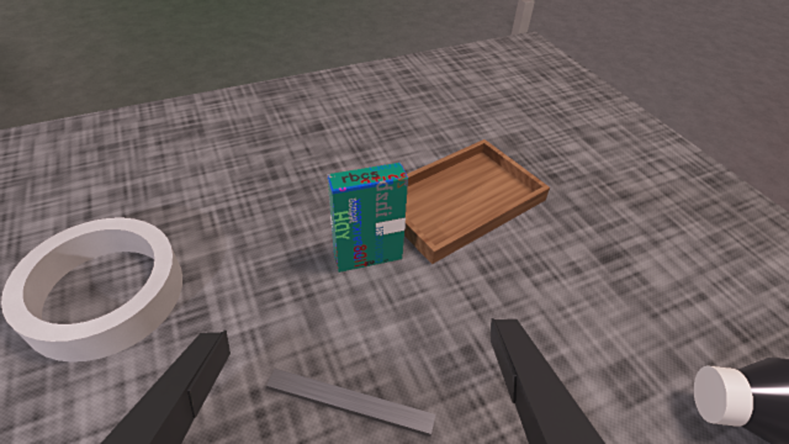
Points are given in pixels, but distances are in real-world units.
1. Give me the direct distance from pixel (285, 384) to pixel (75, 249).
18.1 cm
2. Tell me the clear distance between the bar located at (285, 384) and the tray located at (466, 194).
10.9 cm
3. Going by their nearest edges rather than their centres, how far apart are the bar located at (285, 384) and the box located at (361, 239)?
8.1 cm
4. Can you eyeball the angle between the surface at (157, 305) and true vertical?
1 degree
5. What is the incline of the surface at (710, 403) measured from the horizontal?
90 degrees
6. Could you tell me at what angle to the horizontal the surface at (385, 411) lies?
0 degrees
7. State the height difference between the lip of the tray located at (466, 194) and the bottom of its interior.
1.0 cm
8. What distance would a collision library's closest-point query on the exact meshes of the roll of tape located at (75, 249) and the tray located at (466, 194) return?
15.2 cm
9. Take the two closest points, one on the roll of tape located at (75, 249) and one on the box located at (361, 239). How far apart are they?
10.6 cm
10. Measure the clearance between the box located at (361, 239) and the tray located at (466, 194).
1.0 cm
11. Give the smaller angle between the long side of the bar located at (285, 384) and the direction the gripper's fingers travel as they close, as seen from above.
17 degrees
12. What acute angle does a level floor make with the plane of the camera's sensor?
44 degrees
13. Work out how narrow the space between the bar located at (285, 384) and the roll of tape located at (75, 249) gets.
8.5 cm
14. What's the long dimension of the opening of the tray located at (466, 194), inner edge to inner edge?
11.4 cm
